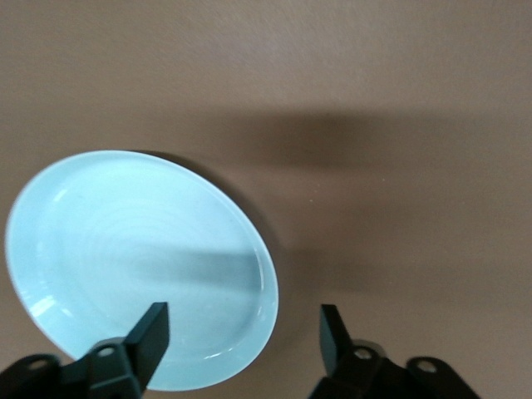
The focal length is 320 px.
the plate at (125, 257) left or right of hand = left
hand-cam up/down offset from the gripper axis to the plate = up by 0.013 meters
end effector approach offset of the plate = 0.064 meters
